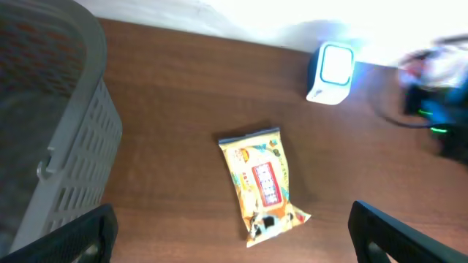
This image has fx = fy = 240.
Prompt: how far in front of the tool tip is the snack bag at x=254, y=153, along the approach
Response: 0.357 m

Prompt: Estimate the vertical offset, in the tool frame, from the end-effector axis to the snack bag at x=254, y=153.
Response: 0.186 m down

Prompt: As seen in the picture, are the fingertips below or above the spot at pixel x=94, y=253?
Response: above

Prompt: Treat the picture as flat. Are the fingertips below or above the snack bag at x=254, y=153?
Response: below

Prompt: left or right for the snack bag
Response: right

